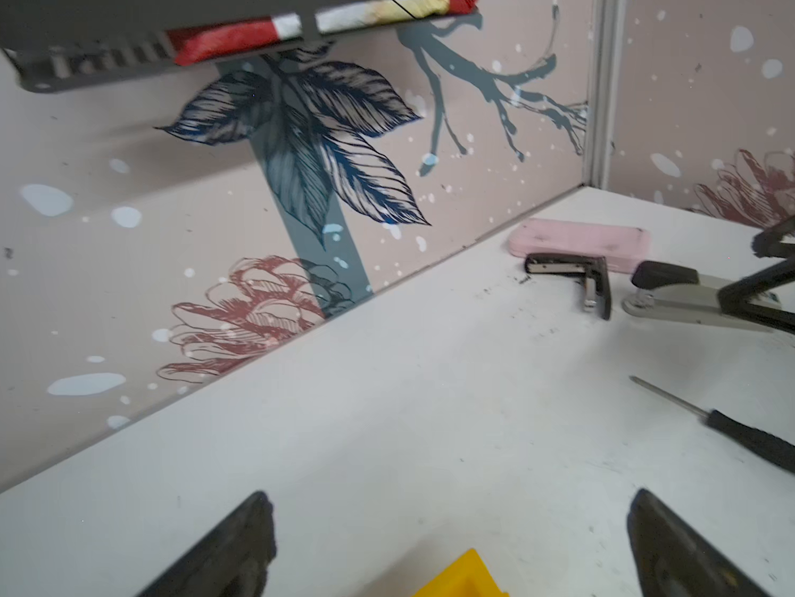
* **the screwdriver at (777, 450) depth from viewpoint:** 28.9 cm
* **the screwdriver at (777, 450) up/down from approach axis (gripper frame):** 14.3 cm down
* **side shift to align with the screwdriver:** 26.9 cm to the right
